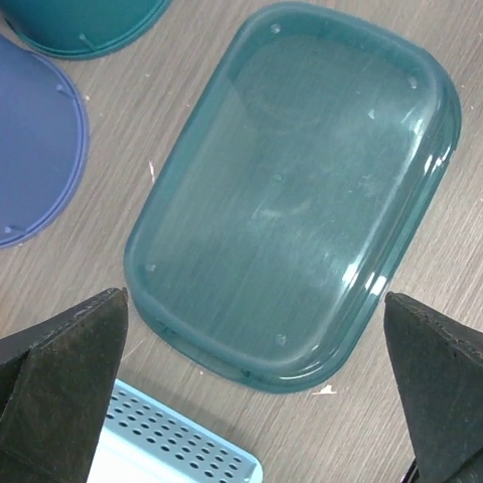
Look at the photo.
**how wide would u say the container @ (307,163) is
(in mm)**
Maybe 240 mm.

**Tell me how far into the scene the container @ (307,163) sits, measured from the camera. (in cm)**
40 cm.

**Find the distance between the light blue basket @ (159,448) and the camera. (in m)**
The camera is 0.38 m from the light blue basket @ (159,448).

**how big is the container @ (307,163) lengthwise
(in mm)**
Best guess, 356 mm.

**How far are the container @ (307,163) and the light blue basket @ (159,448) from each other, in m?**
Estimated: 0.29 m.

